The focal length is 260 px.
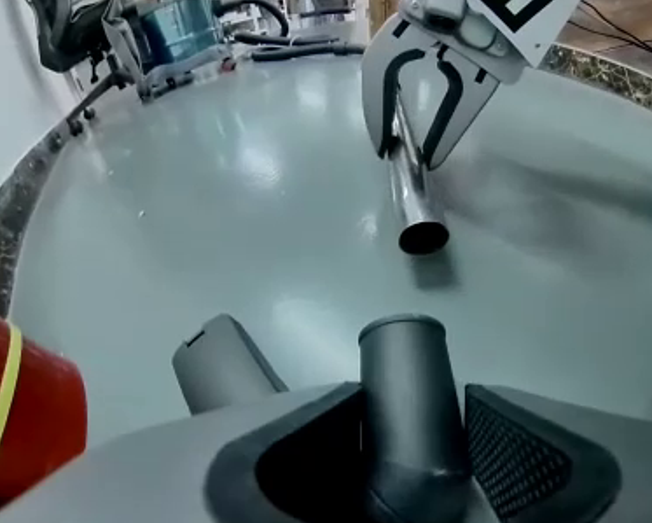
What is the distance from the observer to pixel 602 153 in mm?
230

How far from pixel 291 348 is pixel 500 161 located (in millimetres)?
290

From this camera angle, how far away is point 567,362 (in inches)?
4.24

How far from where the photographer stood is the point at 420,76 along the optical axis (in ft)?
1.74

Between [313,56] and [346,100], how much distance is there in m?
0.65

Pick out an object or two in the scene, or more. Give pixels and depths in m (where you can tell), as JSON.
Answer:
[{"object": "short grey stub", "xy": [221, 361]}, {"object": "nozzle", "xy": [406, 361], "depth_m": 0.095}]

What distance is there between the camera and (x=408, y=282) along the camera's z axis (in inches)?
6.85

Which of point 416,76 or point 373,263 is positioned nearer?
point 373,263

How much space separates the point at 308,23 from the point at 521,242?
3472mm

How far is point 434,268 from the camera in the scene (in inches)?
6.93

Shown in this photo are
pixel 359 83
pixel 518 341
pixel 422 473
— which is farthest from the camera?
pixel 359 83

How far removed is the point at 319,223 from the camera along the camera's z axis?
0.23m

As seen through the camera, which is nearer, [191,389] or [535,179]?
[191,389]

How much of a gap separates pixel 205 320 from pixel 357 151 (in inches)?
9.52

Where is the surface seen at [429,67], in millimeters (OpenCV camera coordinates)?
(248, -543, 591)

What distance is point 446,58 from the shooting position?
157 millimetres

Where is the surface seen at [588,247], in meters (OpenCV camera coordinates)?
(0.216, -0.012, 0.150)

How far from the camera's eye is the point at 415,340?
9.8 centimetres
